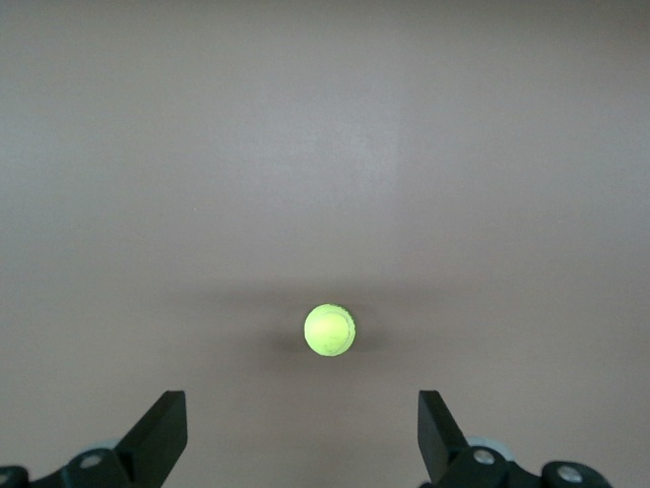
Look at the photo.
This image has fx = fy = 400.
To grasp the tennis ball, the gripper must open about 6.3 cm.
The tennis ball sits 49.2 cm from the camera.
